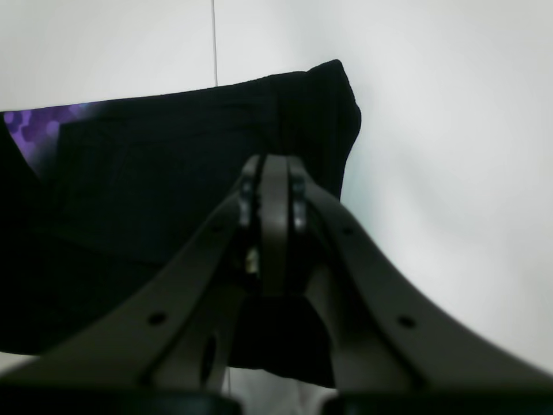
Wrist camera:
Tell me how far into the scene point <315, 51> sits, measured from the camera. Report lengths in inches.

~9.0 in

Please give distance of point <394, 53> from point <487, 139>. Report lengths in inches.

~3.5 in

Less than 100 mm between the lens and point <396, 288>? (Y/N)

Y

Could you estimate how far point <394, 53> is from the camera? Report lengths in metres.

~0.225 m

